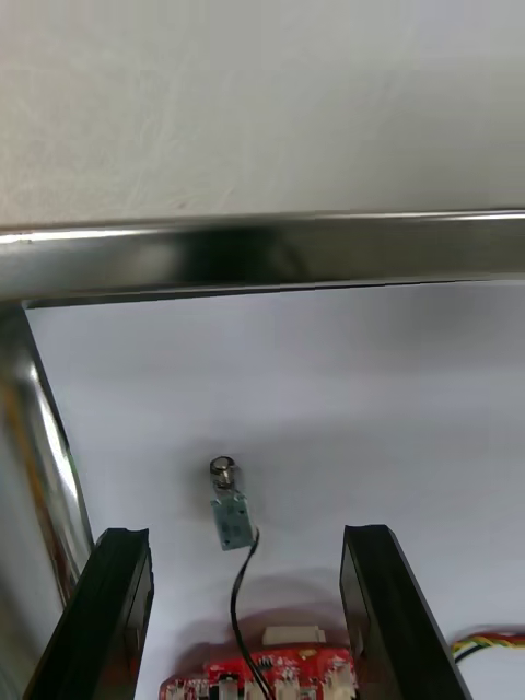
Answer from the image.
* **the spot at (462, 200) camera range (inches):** 4.1
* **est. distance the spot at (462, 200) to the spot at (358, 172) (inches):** 1.1
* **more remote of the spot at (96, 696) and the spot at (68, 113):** spot at (68, 113)
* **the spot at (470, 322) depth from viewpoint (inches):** 4.4
